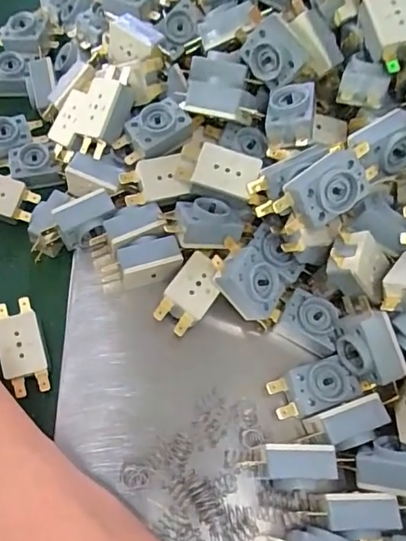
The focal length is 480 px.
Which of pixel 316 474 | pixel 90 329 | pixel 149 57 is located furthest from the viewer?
pixel 149 57

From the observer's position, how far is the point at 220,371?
0.291 m

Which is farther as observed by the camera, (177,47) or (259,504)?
(177,47)

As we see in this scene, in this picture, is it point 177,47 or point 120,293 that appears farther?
point 177,47

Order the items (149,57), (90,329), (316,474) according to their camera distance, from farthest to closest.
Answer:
(149,57) → (90,329) → (316,474)

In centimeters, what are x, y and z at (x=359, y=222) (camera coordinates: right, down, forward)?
(8.5, -2.5, 28.2)

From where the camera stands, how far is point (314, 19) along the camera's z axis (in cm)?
32.1

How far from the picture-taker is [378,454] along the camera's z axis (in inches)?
10.02

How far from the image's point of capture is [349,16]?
1.044ft

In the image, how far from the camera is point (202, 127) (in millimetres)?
325

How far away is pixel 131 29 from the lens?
1.090ft

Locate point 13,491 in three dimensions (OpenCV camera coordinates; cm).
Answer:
(-8.2, 9.7, 19.6)

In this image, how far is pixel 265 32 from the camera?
1.002ft

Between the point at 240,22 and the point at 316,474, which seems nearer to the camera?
the point at 316,474

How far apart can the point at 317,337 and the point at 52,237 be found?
6.83 inches

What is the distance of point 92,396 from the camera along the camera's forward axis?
0.889ft

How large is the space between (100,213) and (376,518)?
0.731ft

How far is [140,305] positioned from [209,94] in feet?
0.451

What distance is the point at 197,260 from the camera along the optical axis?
290mm

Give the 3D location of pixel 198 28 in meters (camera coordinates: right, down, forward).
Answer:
(-0.005, -0.163, 0.341)

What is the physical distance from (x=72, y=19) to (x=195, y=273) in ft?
0.817

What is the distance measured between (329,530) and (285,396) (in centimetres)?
7.4

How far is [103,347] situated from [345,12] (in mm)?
250
